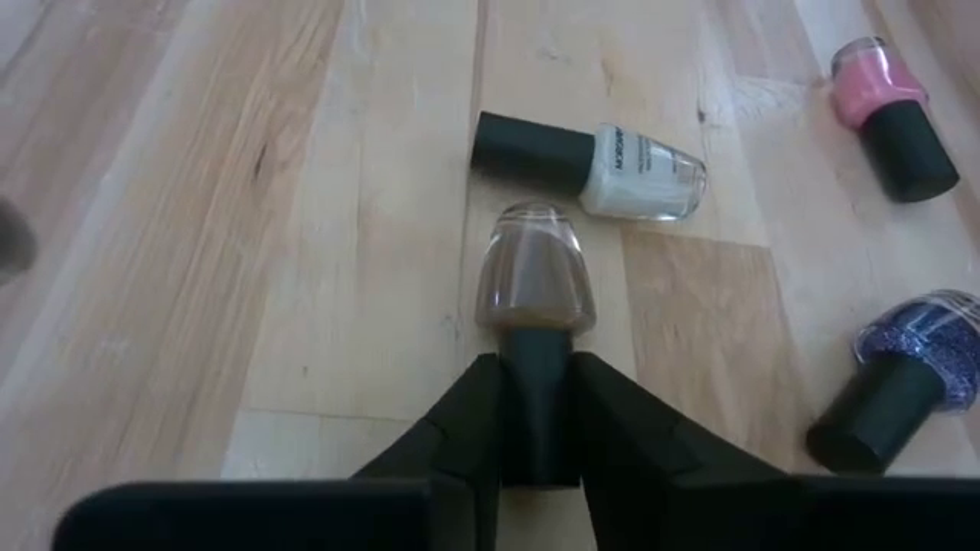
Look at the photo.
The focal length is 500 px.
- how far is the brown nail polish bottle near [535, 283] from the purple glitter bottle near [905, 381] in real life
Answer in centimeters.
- The distance is about 8.8 centimeters.
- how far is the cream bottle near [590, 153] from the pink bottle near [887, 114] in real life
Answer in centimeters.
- The distance is about 10.9 centimeters.
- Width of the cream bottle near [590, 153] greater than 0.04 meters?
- no
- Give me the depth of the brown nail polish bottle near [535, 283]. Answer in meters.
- Around 0.106 meters.
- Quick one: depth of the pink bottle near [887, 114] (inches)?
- Its depth is about 6.2 inches.
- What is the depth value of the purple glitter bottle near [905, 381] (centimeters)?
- 11.2 centimeters.
